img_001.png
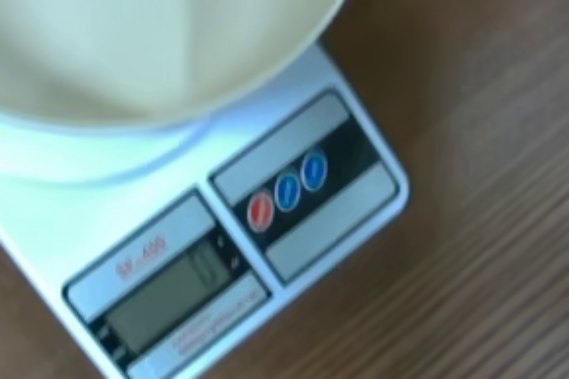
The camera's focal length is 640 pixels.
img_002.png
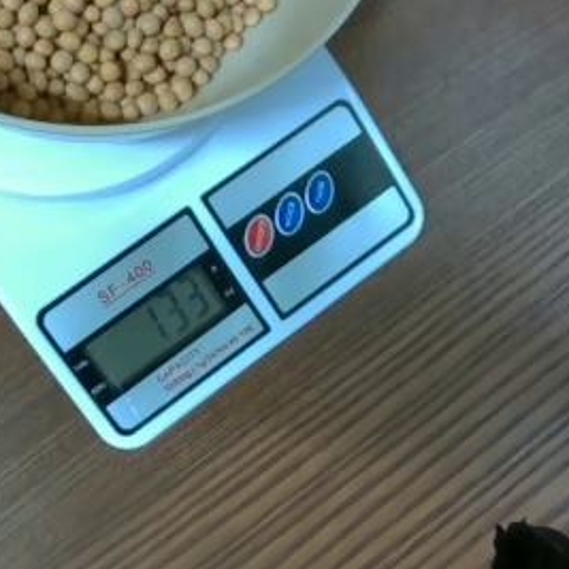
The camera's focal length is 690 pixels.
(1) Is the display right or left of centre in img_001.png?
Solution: left
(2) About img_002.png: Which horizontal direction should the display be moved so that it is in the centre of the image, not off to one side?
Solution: right
